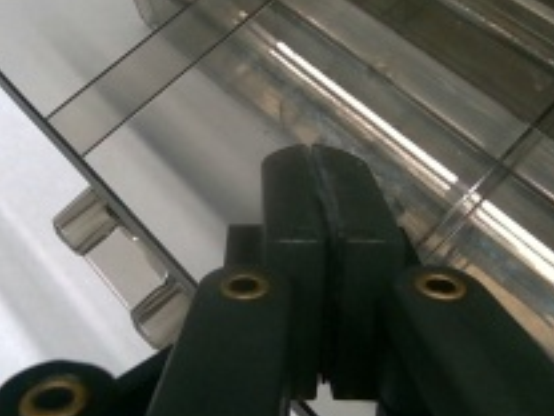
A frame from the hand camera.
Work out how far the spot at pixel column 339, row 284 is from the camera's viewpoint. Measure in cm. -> Approximately 8.0 centimeters.
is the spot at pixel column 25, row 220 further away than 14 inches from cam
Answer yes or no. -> No.
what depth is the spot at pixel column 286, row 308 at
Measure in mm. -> Approximately 69 millimeters.
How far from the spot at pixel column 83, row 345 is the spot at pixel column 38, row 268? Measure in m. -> Approximately 0.033 meters.
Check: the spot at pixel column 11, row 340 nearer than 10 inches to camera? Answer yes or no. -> Yes.
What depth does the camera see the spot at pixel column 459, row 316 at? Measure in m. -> Approximately 0.068 meters.
